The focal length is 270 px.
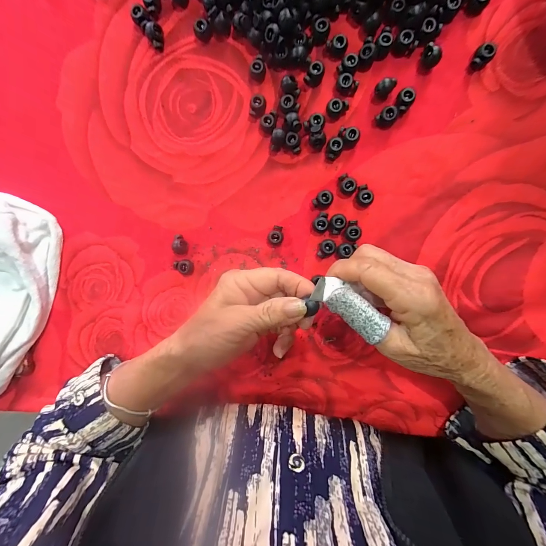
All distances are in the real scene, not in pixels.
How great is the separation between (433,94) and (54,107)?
0.363 m

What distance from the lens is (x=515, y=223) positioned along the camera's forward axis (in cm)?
24.9

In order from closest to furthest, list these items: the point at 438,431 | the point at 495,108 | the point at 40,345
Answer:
the point at 495,108
the point at 438,431
the point at 40,345

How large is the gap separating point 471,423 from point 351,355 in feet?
0.420

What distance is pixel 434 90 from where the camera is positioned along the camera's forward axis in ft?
0.801

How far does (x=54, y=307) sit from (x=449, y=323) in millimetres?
369

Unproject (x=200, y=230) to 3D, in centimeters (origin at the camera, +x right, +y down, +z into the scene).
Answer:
(-7.5, -4.4, 28.0)

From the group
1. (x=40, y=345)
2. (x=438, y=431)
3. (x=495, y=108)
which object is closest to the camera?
(x=495, y=108)

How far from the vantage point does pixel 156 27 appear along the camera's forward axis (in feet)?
0.817

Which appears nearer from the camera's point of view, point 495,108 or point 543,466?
point 543,466

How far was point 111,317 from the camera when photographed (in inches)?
11.55

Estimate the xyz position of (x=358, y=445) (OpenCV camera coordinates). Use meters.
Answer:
(0.072, 0.144, 0.229)

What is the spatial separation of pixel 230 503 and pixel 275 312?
0.432 feet

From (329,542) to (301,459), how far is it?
47mm

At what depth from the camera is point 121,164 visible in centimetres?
27.7

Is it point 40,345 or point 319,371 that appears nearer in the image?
point 319,371

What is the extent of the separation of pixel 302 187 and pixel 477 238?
0.168 metres

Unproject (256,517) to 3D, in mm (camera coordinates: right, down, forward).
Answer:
(-11, 161, 180)

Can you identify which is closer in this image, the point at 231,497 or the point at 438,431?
the point at 231,497

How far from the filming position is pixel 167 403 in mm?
302

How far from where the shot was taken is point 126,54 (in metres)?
0.264

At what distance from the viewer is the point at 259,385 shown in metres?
0.281

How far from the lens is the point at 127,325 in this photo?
28.9cm
